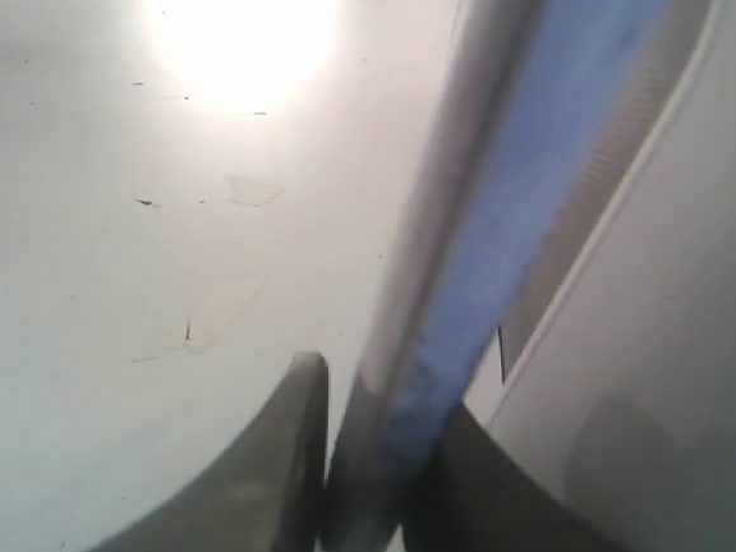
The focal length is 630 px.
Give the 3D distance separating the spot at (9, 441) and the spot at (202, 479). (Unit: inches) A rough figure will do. 7 inches.
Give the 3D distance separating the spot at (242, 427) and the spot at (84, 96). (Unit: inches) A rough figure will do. 10 inches.
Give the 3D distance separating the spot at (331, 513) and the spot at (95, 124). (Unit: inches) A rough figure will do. 13 inches.
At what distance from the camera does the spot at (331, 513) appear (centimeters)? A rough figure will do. 10 centimeters.
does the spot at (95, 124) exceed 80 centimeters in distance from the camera No.
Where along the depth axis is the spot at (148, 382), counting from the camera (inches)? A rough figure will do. 10 inches.
